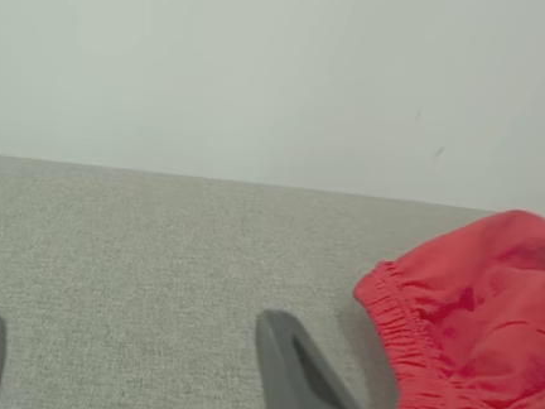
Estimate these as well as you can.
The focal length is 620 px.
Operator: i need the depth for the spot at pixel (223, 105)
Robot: The spot at pixel (223, 105) has a depth from the camera of 67.8 centimeters.
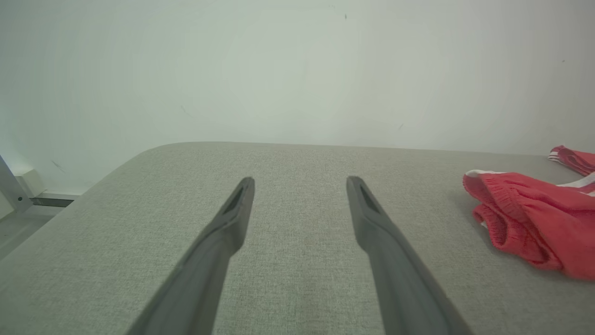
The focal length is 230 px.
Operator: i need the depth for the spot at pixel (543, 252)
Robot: The spot at pixel (543, 252) has a depth from the camera of 20.5 centimeters.
